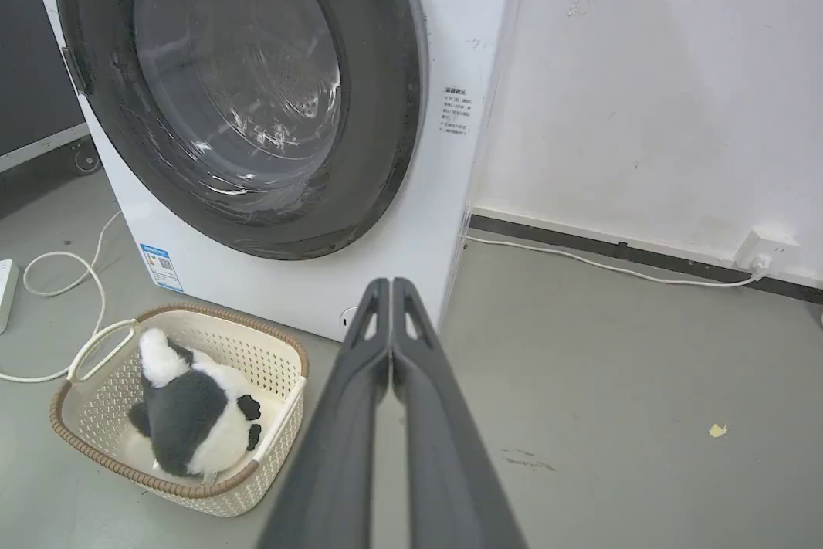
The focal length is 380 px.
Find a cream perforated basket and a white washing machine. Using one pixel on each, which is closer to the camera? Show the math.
Cream perforated basket: pixel (241, 341), depth ≈ 61.6 cm
White washing machine: pixel (286, 106), depth ≈ 51.8 cm
Comparison: 51.8 < 61.6
Answer: white washing machine
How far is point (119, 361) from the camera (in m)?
0.57
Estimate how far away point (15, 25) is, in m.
0.91
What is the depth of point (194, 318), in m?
0.62
